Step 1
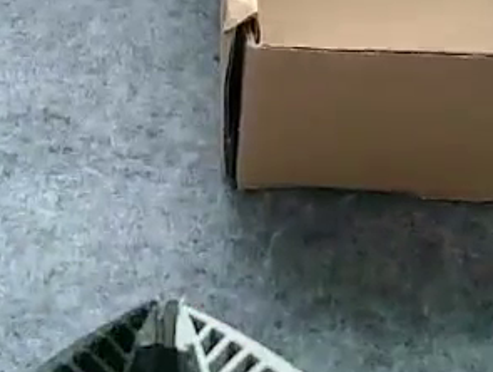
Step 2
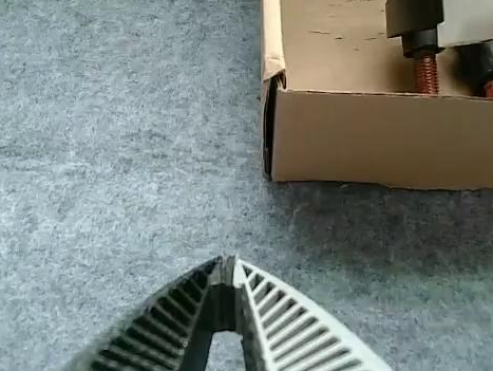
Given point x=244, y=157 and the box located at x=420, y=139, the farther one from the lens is point x=244, y=157.
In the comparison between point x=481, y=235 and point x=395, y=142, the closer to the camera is point x=395, y=142.
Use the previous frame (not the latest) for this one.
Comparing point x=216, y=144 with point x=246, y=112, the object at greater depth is point x=216, y=144.
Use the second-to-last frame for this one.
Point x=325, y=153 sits 16.6 cm from the camera.
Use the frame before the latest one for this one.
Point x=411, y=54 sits 13.7 cm from the camera.
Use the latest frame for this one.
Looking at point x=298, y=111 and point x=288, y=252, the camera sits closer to point x=298, y=111.
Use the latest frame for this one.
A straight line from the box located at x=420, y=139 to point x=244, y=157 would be 6.5 cm long.
